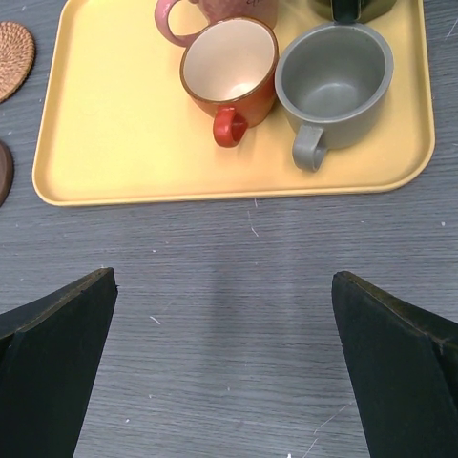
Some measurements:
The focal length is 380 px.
After rotating the image 360 degrees, does the orange cup seen at (227,67) appear to the left of the grey cup seen at (335,71)?
Yes

From the camera's view, which of left or right makes the statement 'the orange cup seen at (227,67) lies to the ___ of the grey cup seen at (335,71)' true?
Left

If I poke the square yellow tray seen at (125,138) on its left side, will it slide toward the centre of the photo?
Yes

Is a small rightward camera yaw a good way to centre the square yellow tray seen at (125,138)?
No

